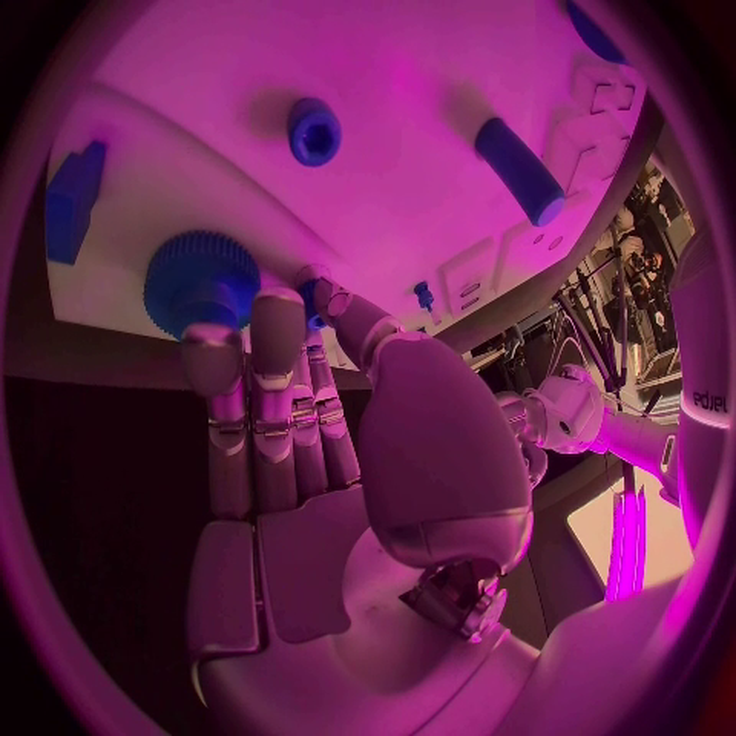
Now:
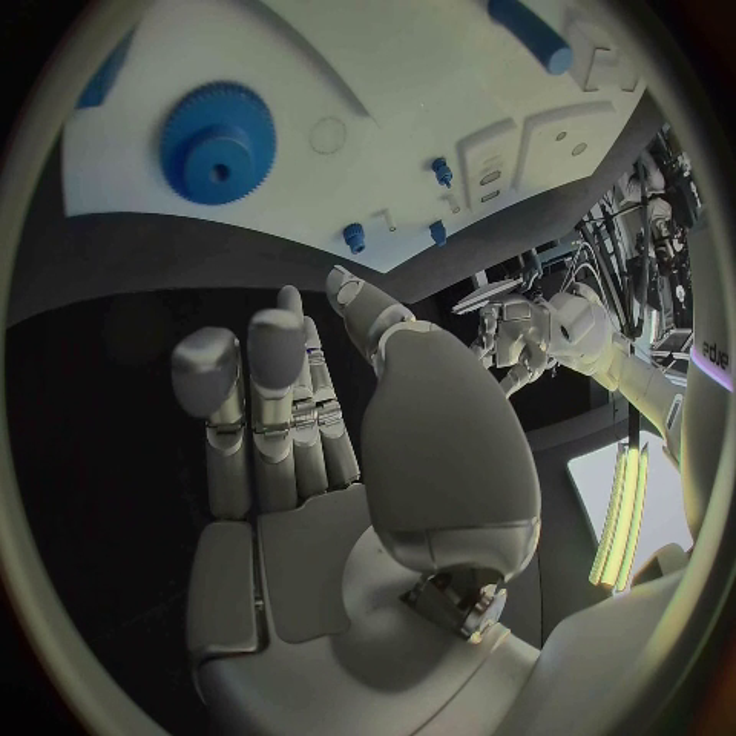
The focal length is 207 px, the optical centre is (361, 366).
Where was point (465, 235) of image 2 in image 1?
[448, 332]
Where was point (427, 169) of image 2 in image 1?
[409, 294]
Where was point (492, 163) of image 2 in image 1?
[472, 278]
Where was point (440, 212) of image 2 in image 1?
[423, 322]
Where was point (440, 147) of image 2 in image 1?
[422, 274]
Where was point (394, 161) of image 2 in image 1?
[377, 293]
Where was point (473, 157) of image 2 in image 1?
[453, 277]
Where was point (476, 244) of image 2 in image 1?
[458, 337]
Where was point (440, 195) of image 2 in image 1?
[422, 310]
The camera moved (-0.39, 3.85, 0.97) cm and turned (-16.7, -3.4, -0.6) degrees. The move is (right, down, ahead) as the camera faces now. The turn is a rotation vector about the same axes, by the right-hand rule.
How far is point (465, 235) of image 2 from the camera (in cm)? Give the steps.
In image 1: (448, 332)
Lens distortion: too large to triangulate
Estimated depth: about 31.2 cm
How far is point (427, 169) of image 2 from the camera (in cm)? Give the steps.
In image 1: (409, 294)
Lens distortion: too large to triangulate
Estimated depth: about 14.8 cm
